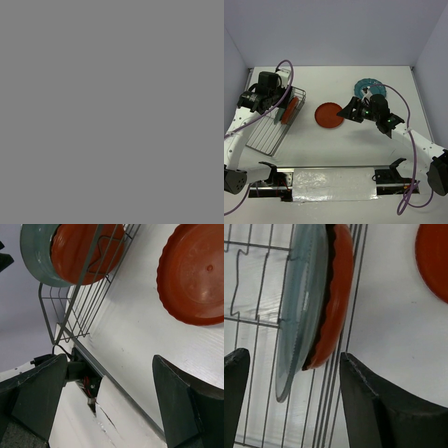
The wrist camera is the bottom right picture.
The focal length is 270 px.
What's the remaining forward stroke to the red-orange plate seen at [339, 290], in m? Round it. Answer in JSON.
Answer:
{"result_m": 0.08}
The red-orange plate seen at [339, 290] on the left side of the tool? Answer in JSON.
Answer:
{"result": false}
